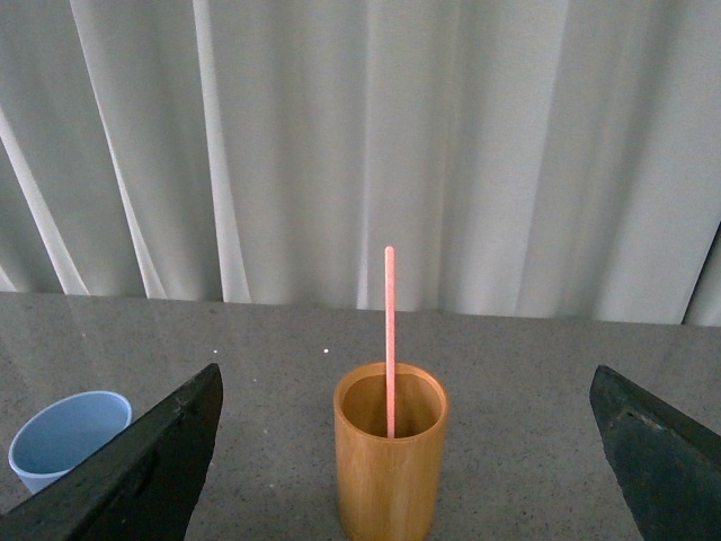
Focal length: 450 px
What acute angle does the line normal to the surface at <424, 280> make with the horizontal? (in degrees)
1°
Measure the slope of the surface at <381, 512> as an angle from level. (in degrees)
89°
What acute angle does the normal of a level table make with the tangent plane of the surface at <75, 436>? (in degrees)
16°
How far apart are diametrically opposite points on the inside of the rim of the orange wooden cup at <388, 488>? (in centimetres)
7.3 cm
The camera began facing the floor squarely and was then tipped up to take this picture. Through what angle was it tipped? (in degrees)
62°
